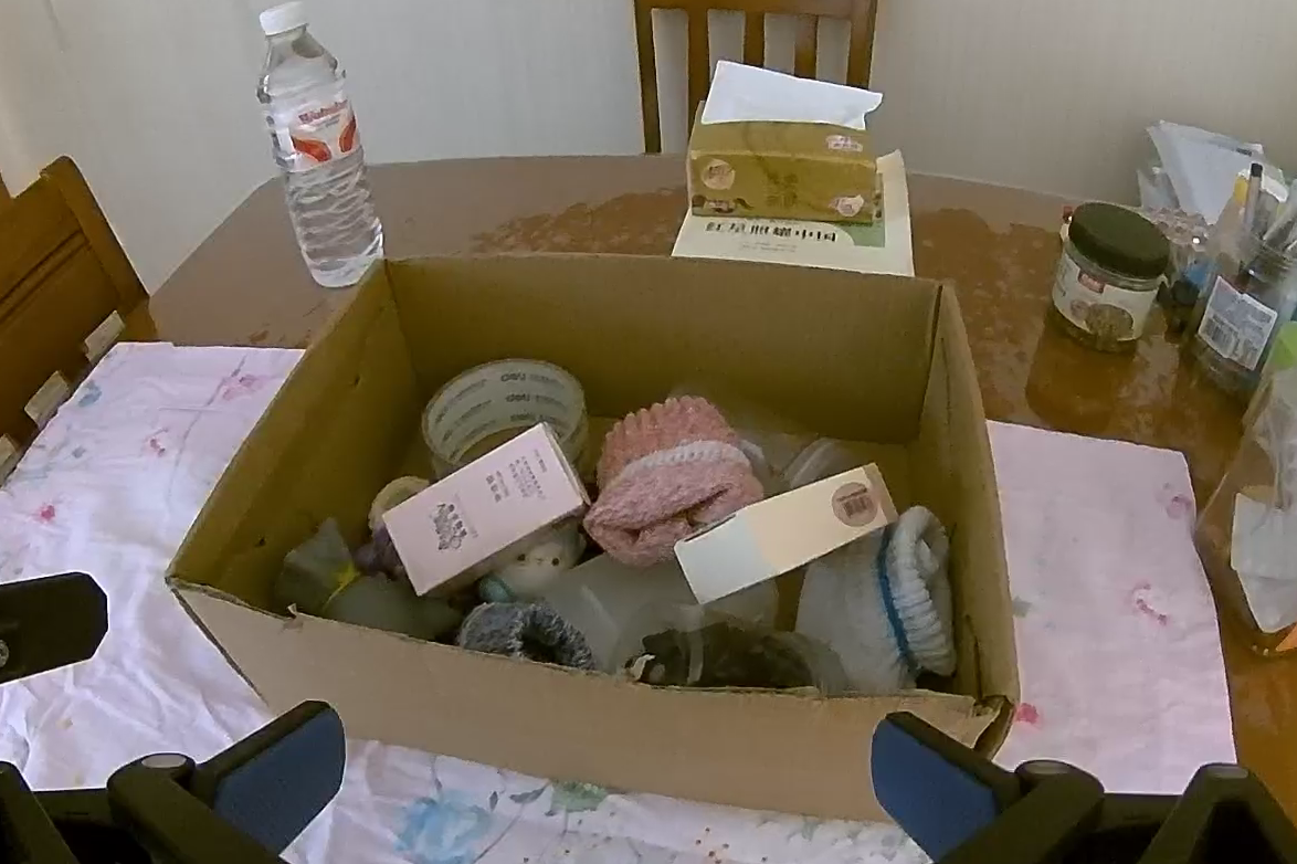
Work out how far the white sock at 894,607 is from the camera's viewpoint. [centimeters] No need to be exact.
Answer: about 29 centimeters
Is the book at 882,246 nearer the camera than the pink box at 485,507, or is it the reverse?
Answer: the pink box
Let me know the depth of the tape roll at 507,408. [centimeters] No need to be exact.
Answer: about 44 centimeters
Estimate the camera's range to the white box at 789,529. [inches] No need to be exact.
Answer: about 10 inches
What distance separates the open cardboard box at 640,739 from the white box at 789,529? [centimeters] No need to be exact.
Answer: about 8 centimeters
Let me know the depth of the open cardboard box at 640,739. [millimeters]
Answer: about 265 millimeters
